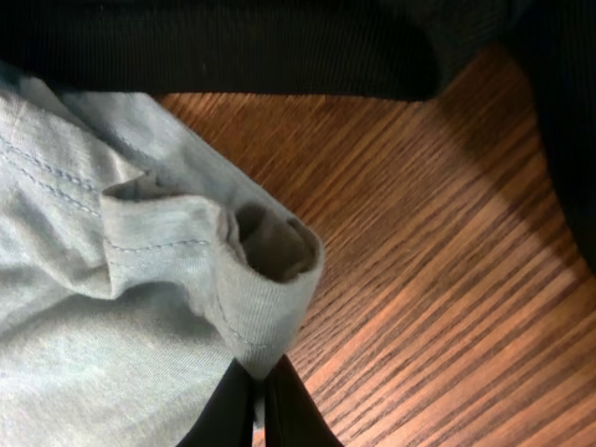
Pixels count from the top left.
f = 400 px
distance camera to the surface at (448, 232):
4.5 in
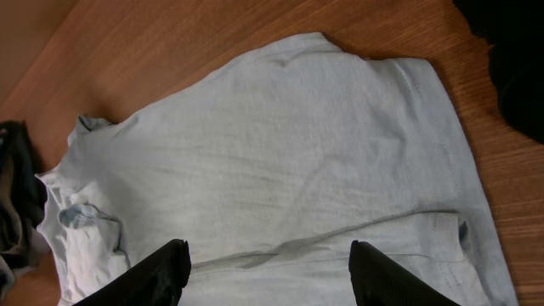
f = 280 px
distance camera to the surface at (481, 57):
7.4 in
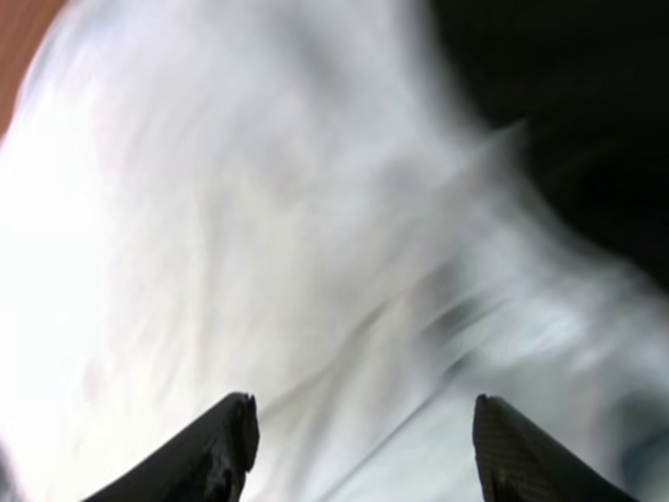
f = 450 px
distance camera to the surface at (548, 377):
5.4 in
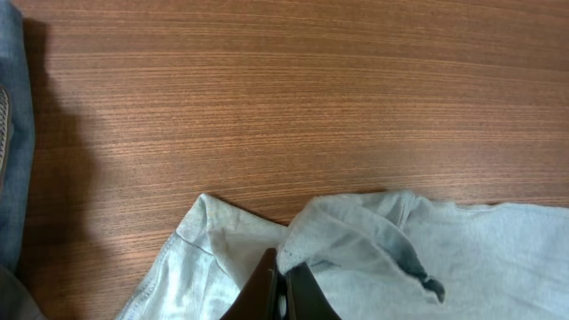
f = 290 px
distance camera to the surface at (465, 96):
10.8 in
